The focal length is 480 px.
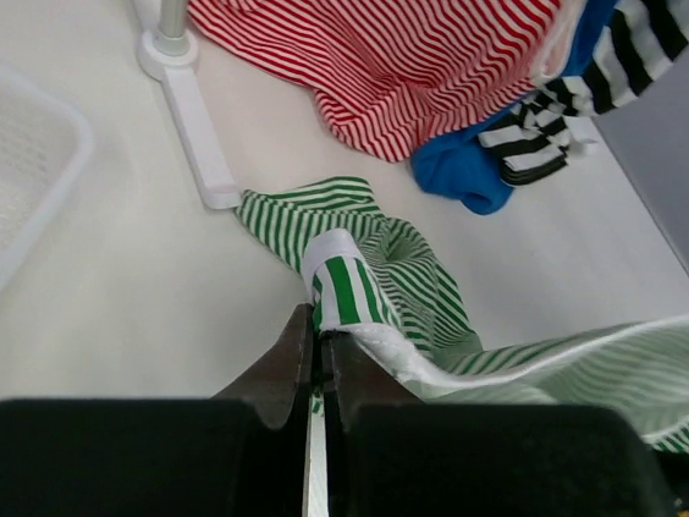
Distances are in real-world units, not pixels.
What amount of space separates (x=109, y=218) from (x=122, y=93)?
0.14 metres

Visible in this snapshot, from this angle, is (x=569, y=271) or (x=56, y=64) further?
(x=569, y=271)

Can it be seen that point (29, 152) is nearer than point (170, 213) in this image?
Yes

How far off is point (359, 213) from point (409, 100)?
0.14 meters

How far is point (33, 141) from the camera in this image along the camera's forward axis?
1.159 feet

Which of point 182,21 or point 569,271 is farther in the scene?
point 569,271

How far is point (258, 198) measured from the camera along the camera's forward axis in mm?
450

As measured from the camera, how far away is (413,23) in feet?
1.56

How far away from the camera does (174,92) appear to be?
46.3 cm

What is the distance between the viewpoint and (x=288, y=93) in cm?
53.7

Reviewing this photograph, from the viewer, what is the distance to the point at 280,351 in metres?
0.10

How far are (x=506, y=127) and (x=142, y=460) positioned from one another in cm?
62.2

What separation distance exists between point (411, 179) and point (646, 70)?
25.9cm

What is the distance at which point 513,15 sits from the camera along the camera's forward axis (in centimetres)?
40.2

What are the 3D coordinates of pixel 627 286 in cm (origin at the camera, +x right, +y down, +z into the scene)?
(36.5, 3.6, 62.2)

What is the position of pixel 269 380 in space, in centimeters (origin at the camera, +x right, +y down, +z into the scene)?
(-1.4, 2.2, 8.7)

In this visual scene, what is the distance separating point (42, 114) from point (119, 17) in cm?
22.3

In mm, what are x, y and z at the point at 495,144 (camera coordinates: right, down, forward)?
(179, -135, 570)

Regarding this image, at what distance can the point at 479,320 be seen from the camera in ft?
1.70

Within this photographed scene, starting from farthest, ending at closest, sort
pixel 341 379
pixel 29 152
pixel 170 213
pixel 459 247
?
1. pixel 459 247
2. pixel 170 213
3. pixel 29 152
4. pixel 341 379

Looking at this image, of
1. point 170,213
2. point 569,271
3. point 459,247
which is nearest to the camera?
point 170,213

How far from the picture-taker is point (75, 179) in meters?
0.32

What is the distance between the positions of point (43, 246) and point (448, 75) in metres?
0.41
